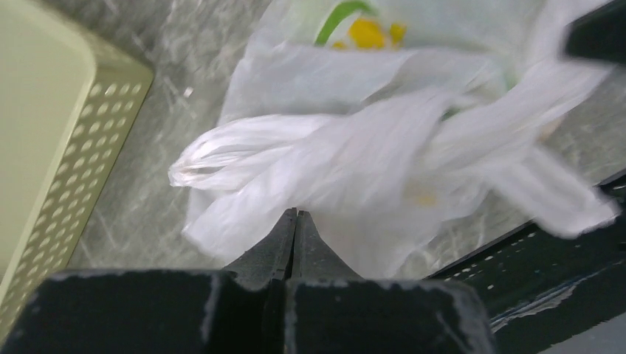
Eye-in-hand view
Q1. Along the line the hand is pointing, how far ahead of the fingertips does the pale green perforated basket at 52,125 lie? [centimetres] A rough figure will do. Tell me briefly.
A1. 12 centimeters ahead.

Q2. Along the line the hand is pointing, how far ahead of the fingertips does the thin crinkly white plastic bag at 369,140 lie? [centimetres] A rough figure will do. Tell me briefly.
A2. 2 centimeters ahead.

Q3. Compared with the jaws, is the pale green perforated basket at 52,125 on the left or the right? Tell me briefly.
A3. Confirmed: left.

